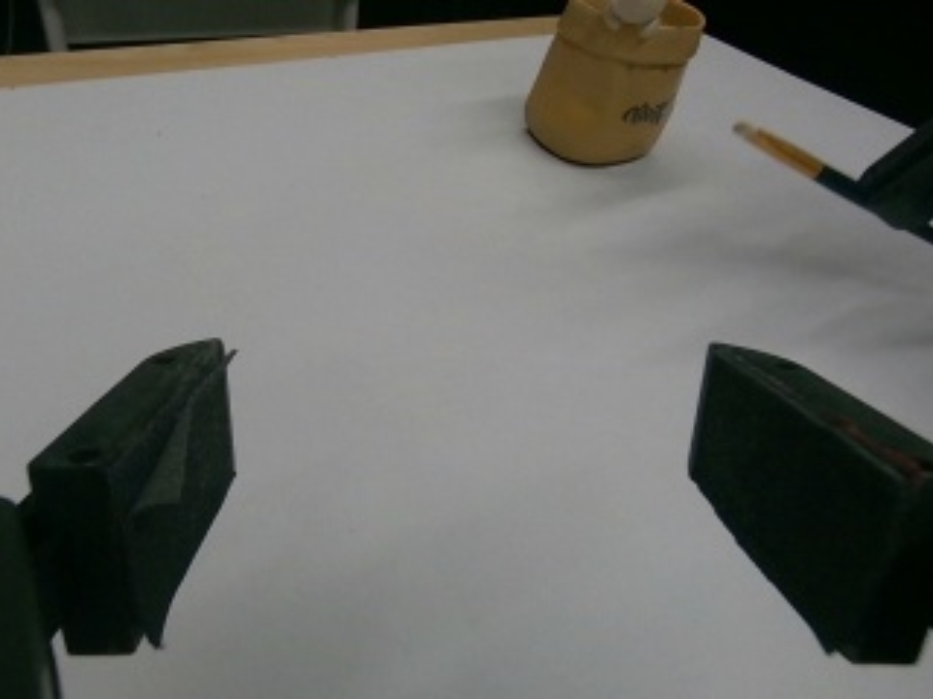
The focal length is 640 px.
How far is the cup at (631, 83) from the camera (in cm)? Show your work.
Real size ~ 8.0 cm
Opposite edges: (549, 50), (676, 102)
Size in the image = sqrt((676 - 549)**2 + (102 - 50)**2) = 137 px
Distance from the camera = focal length * real size / size in the image = 640 * 8.0 / 137 = 37.4 cm
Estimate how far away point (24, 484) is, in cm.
18.1
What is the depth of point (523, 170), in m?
0.362
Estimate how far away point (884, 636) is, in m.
0.070
